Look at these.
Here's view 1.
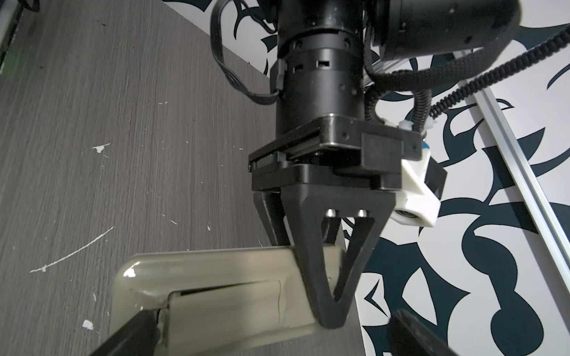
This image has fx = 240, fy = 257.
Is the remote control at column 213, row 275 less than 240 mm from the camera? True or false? True
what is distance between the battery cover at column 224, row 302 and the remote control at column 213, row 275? Approximately 13 mm
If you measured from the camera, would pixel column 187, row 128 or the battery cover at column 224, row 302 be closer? The battery cover at column 224, row 302
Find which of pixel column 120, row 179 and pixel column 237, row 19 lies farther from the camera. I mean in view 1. Pixel column 237, row 19
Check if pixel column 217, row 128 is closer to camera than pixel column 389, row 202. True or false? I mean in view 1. False
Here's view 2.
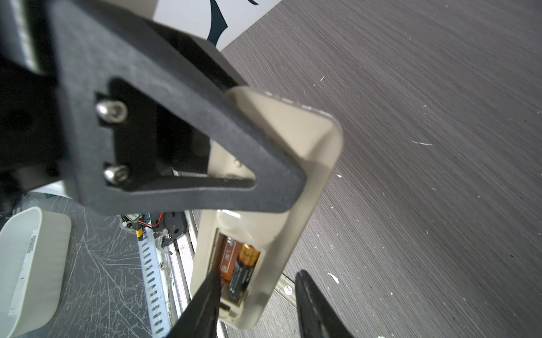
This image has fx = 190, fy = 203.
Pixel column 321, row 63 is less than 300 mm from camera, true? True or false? False
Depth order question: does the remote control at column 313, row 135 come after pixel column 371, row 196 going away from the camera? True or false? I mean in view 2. False
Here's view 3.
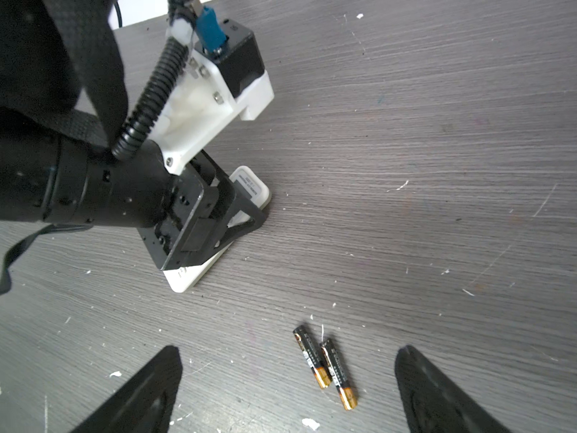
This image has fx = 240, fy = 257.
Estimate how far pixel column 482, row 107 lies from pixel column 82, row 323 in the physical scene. Approximately 477 mm
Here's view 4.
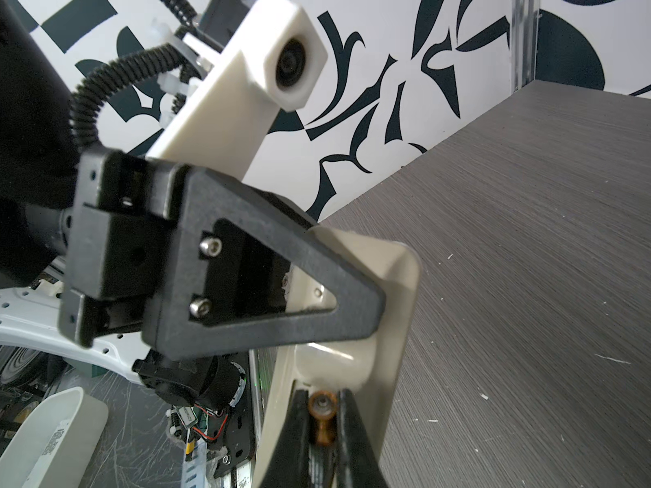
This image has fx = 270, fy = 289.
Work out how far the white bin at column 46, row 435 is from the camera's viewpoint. Approximately 502 mm
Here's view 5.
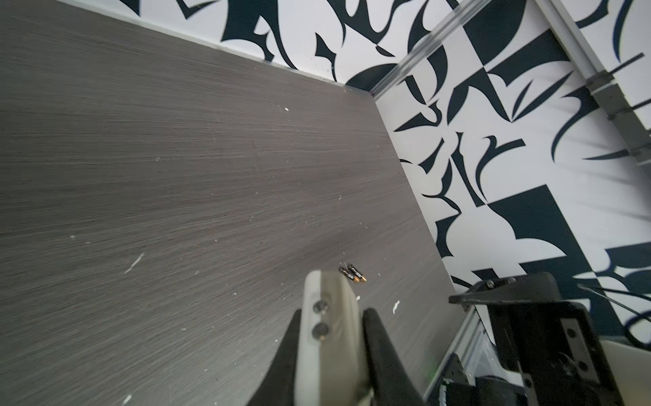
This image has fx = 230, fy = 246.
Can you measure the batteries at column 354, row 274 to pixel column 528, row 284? Approximately 294 mm
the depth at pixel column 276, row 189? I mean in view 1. Approximately 145 mm
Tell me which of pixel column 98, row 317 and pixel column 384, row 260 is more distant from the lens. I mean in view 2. Pixel column 98, row 317
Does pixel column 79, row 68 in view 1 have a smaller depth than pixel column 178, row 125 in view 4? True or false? False
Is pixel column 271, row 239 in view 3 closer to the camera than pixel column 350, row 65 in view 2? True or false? True
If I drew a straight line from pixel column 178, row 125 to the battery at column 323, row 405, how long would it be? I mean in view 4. Approximately 98 mm
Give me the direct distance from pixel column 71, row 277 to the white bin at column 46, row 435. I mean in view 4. Approximately 695 mm
